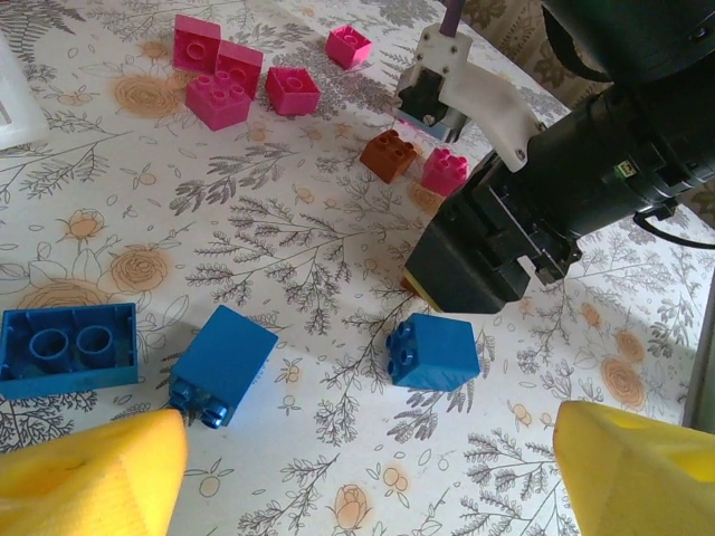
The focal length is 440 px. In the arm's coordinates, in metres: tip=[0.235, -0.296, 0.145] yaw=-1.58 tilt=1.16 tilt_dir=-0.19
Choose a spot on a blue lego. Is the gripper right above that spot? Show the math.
Blue lego: pixel (58, 351)
Where the gripper would land: (260, 520)
Offset right in the image: about -0.097 m
Offset up in the image: about 0.056 m
Image right, in the arm's axes = (cos(yaw), sin(yaw)) = (cos(-1.58), sin(-1.58)) = (-0.009, -1.000)
Image up, in the arm's axes = (-sin(yaw), cos(yaw)) = (1.000, -0.009)
Move = offset right * image right + offset up * image up = -0.097 * (-0.009, -1.000) + 0.056 * (1.000, -0.009) = (0.057, 0.096) m
Goal = tip + move = (0.235, -0.296) + (0.057, 0.096) = (0.292, -0.200) m
Length of the move = sqrt(0.057^2 + 0.096^2) = 0.112 m
Lined up (within 0.02 m)? 0.112 >= 0.02, so no
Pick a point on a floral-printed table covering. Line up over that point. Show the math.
Floral-printed table covering: pixel (259, 217)
Where the gripper would land: (260, 520)
Offset right in the image: about -0.025 m
Offset up in the image: about 0.169 m
Image right, in the arm's axes = (cos(yaw), sin(yaw)) = (cos(-1.58), sin(-1.58)) = (-0.009, -1.000)
Image up, in the arm's axes = (-sin(yaw), cos(yaw)) = (1.000, -0.009)
Move = offset right * image right + offset up * image up = -0.025 * (-0.009, -1.000) + 0.169 * (1.000, -0.009) = (0.169, 0.023) m
Goal = tip + move = (0.235, -0.296) + (0.169, 0.023) = (0.404, -0.273) m
Length of the move = sqrt(0.169^2 + 0.023^2) = 0.171 m
Lined up already (within 0.02 m)? 0.171 >= 0.02, so no
